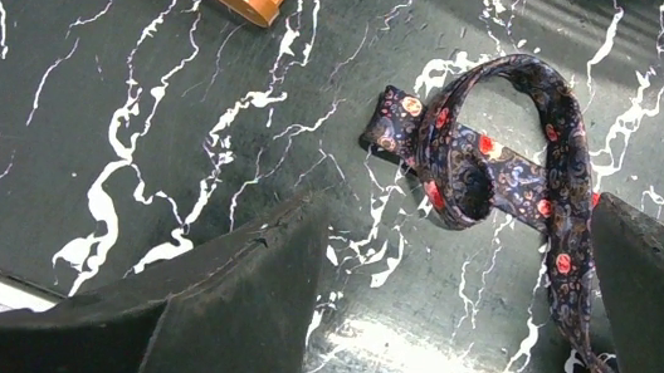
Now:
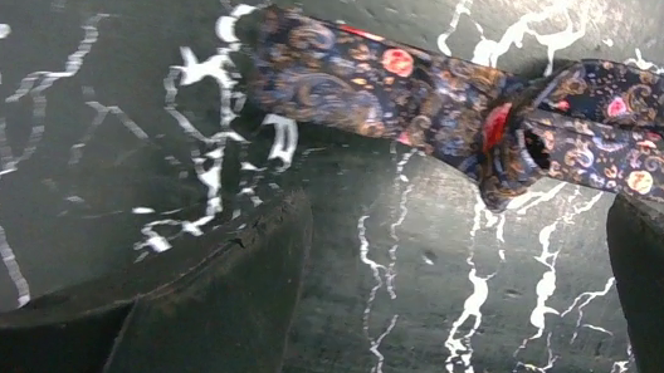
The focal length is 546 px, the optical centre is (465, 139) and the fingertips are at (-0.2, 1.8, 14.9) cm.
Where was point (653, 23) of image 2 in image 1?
[662, 171]
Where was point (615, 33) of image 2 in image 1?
[639, 173]
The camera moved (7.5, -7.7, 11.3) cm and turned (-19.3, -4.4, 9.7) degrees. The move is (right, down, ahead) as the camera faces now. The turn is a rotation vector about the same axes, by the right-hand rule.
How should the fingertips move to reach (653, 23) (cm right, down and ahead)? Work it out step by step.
In image 1: (662, 171)
Lens distortion: small
Without the rotation = (662, 171) rotated by (19.3, 4.4, -9.7) degrees = (709, -60)
Parallax in y = -60 - 23 = -83 px
Pixels from centre = -60 - 139 = -199 px
Depth = (focal length * move down - pixels from centre * move ahead) / parallax = (546 * (-7.7) - (-199) * 11.3) / (-83) = (-4204.2 - (-2248.7)) / (-83) = -1955.5 / (-83) = 23.6 cm
Right of the camera = (x - centre x) * depth / focal length = (653 - 465) * 23.6 / 546 = 8.1 cm
Down from the camera = (y - centre y) * depth / focal length = (23 - 139) * 23.6 / 546 = -5.0 cm
Offset = (right, down, depth) - fingertips = (8.1, -5.0, 23.6) - (-0.2, 1.8, 14.9) = (8.3, -6.8, 8.7) cm
Between the fingers? no
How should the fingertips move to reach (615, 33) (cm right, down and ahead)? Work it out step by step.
In image 1: (639, 173)
Lens distortion: small
Without the rotation = (639, 173) rotated by (19.3, 4.4, -9.7) degrees = (683, -53)
Parallax in y = -53 - 33 = -86 px
Pixels from centre = -53 - 139 = -192 px
Depth = (focal length * move down - pixels from centre * move ahead) / parallax = (546 * (-7.7) - (-192) * 11.3) / (-86) = (-4204.2 - (-2169.6)) / (-86) = -2034.6 / (-86) = 23.7 cm
Right of the camera = (x - centre x) * depth / focal length = (615 - 465) * 23.7 / 546 = 6.5 cm
Down from the camera = (y - centre y) * depth / focal length = (33 - 139) * 23.7 / 546 = -4.6 cm
Offset = (right, down, depth) - fingertips = (6.5, -4.6, 23.7) - (-0.2, 1.8, 14.9) = (6.7, -6.4, 8.8) cm
Between the fingers? no
